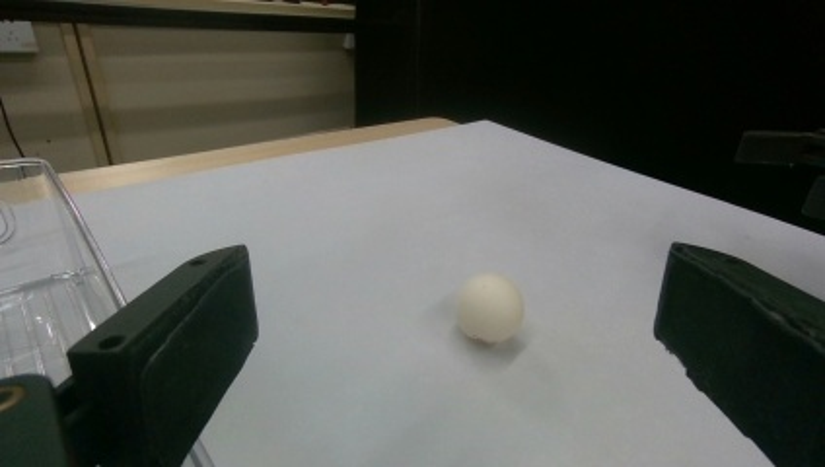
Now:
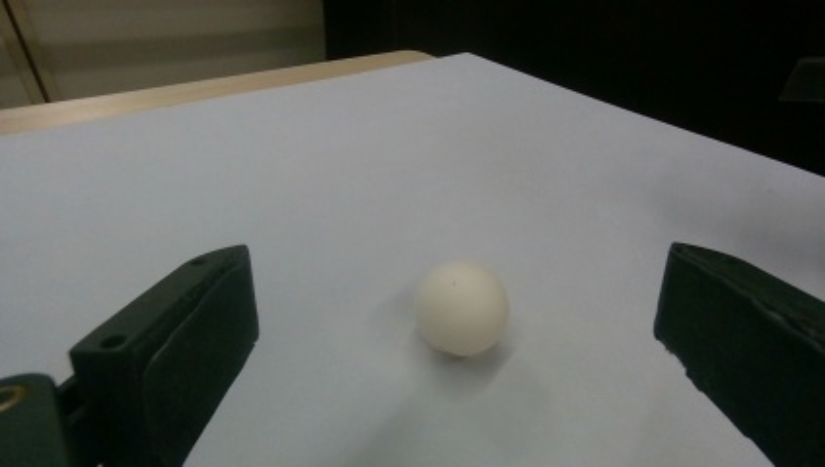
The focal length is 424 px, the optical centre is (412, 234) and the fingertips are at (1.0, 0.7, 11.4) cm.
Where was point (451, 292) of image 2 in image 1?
[482, 292]
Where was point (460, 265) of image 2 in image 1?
[488, 276]
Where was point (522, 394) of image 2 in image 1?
[536, 372]
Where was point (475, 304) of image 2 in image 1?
[500, 301]
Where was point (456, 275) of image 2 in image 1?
[485, 282]
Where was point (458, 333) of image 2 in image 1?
[488, 322]
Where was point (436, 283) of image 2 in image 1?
[471, 287]
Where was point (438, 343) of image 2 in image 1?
[473, 332]
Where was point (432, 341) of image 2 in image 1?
[468, 331]
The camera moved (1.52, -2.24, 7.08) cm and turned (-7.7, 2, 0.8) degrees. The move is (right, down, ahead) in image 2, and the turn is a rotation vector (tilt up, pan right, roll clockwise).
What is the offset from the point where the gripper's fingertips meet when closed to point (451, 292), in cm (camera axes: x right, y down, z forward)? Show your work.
In image 1: (482, 292)
Lens distortion: small
Without the rotation = (482, 292) rotated by (7.7, -2, -0.8) degrees = (467, 234)
Parallax in y = 234 - 292 = -58 px
Pixels from centre = 234 - 234 = 0 px
Depth = (focal length * move down - pixels from centre * move ahead) / parallax = (424 * (-2.24) - 0 * 7.08) / (-58) = (-949.76 - 0) / (-58) = -949.76 / (-58) = 16.4 cm
Right of the camera = (x - centre x) * depth / focal length = (451 - 412) * 16.4 / 424 = 1.5 cm
Down from the camera = (y - centre y) * depth / focal length = (292 - 234) * 16.4 / 424 = 2.2 cm
Offset = (right, down, depth) - fingertips = (1.5, 2.2, 16.4) - (1.0, 0.7, 11.4) = (0.5, 1.5, 5.0) cm
Would closing now pinch that exact spot? no
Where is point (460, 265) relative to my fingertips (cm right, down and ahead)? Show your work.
In image 1: (488, 276)
Lens distortion: small
Without the rotation = (488, 276) rotated by (7.7, -2, -0.8) degrees = (473, 218)
Parallax in y = 218 - 265 = -47 px
Pixels from centre = 218 - 234 = -16 px
Depth = (focal length * move down - pixels from centre * move ahead) / parallax = (424 * (-2.24) - (-16) * 7.08) / (-47) = (-949.76 - (-113.28)) / (-47) = -836.48 / (-47) = 17.8 cm
Right of the camera = (x - centre x) * depth / focal length = (460 - 412) * 17.8 / 424 = 2.0 cm
Down from the camera = (y - centre y) * depth / focal length = (265 - 234) * 17.8 / 424 = 1.3 cm
Offset = (right, down, depth) - fingertips = (2.0, 1.3, 17.8) - (1.0, 0.7, 11.4) = (1.0, 0.6, 6.4) cm
Would closing now pinch that exact spot? no
